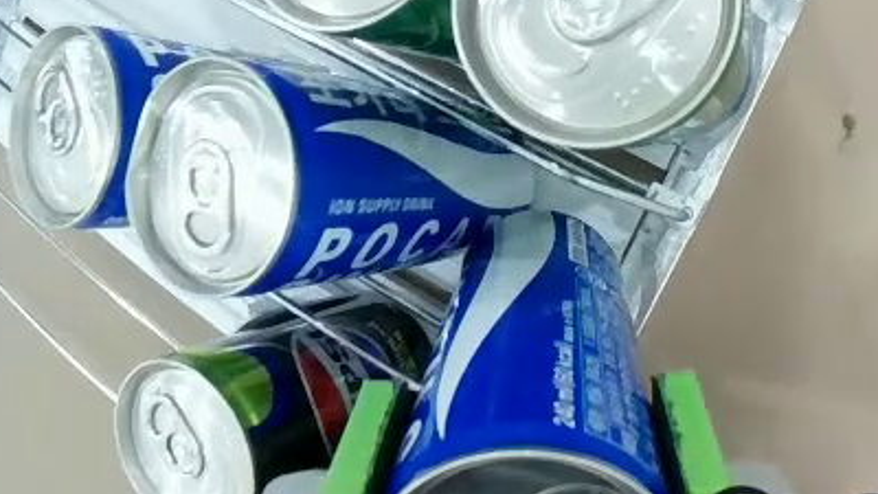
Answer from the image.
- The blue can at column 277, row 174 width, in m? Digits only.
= 0.046
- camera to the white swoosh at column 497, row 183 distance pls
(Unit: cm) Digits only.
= 23.2
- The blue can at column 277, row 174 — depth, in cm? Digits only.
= 15.4
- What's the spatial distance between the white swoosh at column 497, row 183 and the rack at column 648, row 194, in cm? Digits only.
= 6.2
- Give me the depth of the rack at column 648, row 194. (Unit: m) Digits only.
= 0.268
